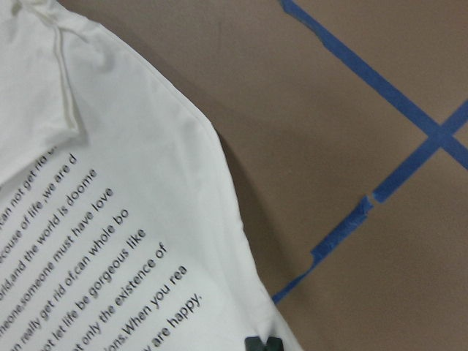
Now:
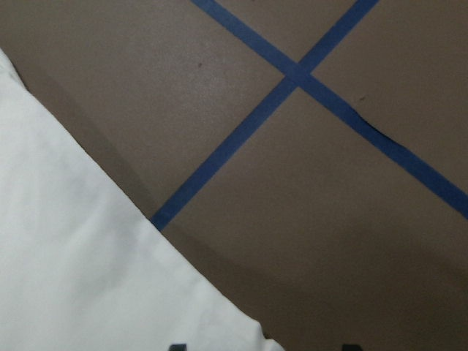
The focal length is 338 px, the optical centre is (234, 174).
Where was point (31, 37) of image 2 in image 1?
out of view
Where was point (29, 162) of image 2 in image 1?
out of view
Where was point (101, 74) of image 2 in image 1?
out of view
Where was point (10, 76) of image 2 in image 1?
out of view
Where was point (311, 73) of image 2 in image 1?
out of view
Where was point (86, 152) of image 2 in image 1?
out of view
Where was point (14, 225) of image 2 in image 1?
out of view
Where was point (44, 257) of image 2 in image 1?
out of view
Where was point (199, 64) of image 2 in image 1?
out of view
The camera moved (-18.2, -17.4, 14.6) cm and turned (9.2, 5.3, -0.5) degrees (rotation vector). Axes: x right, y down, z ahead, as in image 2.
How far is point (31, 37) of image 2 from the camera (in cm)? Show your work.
In image 1: out of view, so can't triangulate
Depth ≈ 24.4 cm
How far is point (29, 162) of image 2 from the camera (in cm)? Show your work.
In image 1: out of view, so can't triangulate
Depth ≈ 21.8 cm
